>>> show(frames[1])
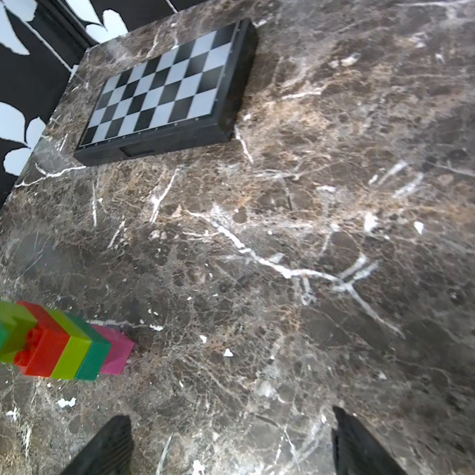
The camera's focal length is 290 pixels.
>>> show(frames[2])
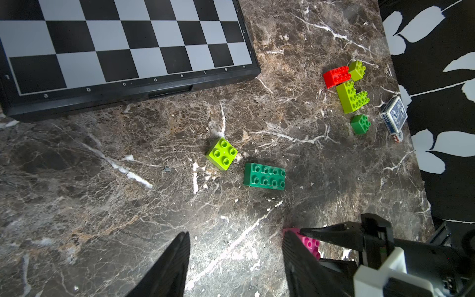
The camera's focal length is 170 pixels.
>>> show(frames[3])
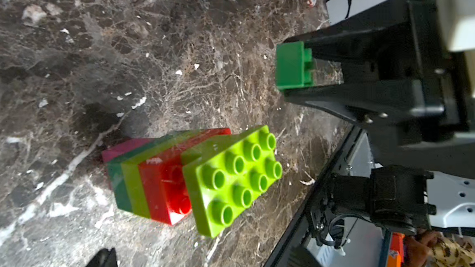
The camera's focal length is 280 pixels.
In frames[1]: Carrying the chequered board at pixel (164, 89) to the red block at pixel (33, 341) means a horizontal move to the left in the frame.
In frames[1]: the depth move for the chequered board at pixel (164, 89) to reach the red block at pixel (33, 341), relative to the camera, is closer
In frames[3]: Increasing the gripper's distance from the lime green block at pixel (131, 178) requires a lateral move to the right.
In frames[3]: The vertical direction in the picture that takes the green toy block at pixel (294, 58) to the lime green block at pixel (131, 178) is down.
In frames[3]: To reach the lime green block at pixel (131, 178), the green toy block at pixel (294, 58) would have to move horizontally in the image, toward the left.
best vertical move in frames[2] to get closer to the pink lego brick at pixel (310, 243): down
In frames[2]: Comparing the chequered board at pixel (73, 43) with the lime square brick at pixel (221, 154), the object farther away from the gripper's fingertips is the chequered board.
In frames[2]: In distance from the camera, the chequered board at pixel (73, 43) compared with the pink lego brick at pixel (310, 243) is closer.
